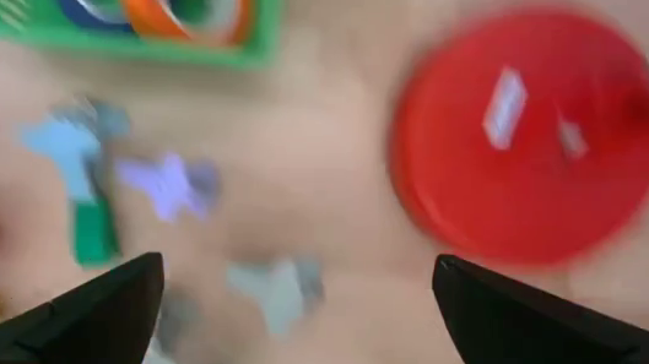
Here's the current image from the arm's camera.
The distance from the fingertips to the orange tape roll at pixel (x=220, y=27) is twelve centimetres.
To bring the tool in line with the small green basket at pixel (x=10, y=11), nudge it left.
Measured left/right from the fingertips, the blue tape roll at pixel (x=77, y=14) sits eleven centimetres to the left.
In end-effector coordinates, the vertical delta from the gripper's pointing axis to the blue tape roll at pixel (x=77, y=14) is eight centimetres up.
